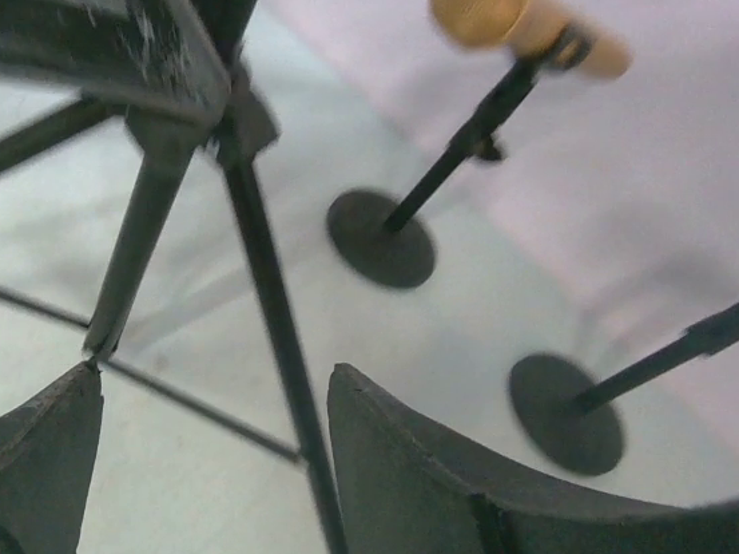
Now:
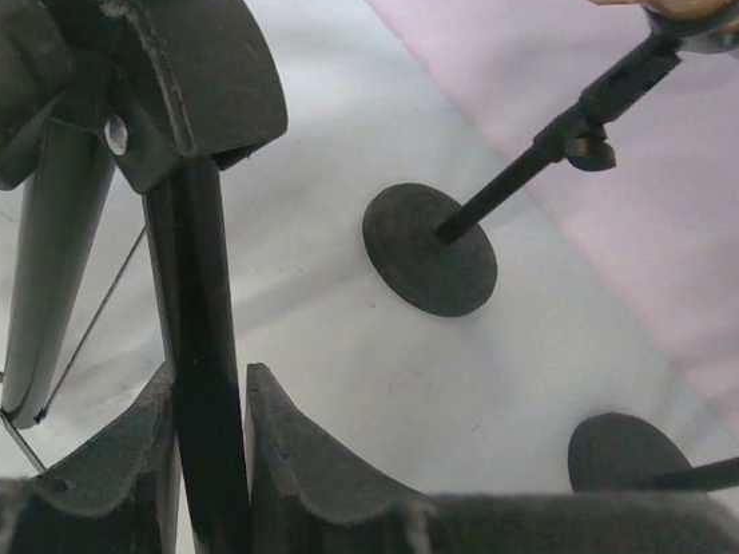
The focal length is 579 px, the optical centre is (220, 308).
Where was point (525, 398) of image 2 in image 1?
[471, 346]
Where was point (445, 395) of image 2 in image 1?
[408, 348]
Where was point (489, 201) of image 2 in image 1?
[422, 195]
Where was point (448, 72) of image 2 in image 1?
[379, 98]
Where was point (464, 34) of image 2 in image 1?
[388, 66]
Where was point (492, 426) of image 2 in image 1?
[447, 369]
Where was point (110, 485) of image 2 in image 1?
on the gripper
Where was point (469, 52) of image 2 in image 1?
[394, 81]
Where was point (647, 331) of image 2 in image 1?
[561, 289]
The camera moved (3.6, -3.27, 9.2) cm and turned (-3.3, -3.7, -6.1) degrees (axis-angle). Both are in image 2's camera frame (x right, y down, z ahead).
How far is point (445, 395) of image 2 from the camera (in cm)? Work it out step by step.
Match in image 1: (408, 348)
Lens distortion: small
Corrected for the turn = (408, 348) rotated by (3.3, 3.7, 6.1) degrees = (446, 337)
Shift in y = 337 − 395 = -58 px
Pixels from centre = 337 − 308 = 29 px
Depth = (focal length × move down − pixels from centre × move ahead) / shift = (579 × (-3.27) − 29 × 9.2) / (-58) = (-1893.33 − 266.8) / (-58) = -2160.13 / (-58) = 37.2 cm
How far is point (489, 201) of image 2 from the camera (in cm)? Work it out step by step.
Match in image 1: (422, 195)
Lens distortion: small
Corrected for the turn = (422, 195) rotated by (3.3, 3.7, 6.1) degrees = (481, 182)
Shift in y = 182 − 201 = -19 px
Pixels from centre = 182 − 308 = -126 px
Depth = (focal length × move down − pixels from centre × move ahead) / shift = (579 × (-3.27) − (-126) × 9.2) / (-19) = (-1893.33 − (-1159.2)) / (-19) = -734.13 / (-19) = 38.6 cm
